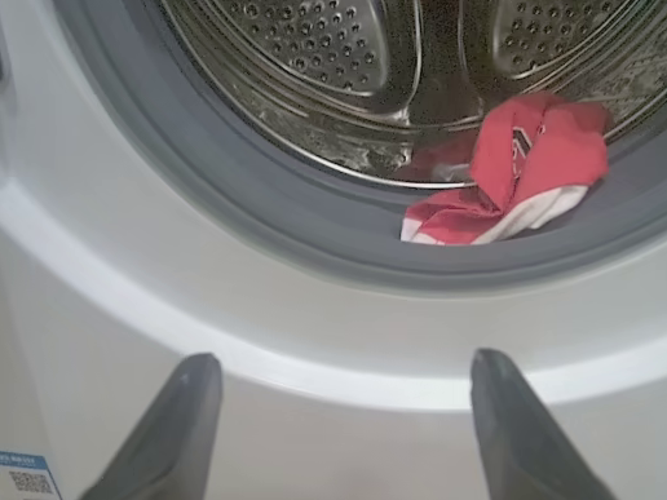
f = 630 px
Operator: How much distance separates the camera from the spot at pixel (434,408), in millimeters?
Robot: Approx. 390 mm.
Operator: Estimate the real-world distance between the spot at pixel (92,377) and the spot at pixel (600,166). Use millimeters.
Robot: Approx. 322 mm.
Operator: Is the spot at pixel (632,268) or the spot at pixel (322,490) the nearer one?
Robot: The spot at pixel (632,268).
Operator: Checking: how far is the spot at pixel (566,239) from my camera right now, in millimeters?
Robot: Approx. 333 mm.
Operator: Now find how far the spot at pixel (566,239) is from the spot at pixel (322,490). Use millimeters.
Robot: Approx. 253 mm.
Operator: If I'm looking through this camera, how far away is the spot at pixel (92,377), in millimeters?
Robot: Approx. 396 mm.
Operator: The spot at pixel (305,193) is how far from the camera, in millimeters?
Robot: Approx. 362 mm.
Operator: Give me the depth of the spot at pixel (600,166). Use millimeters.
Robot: Approx. 335 mm.
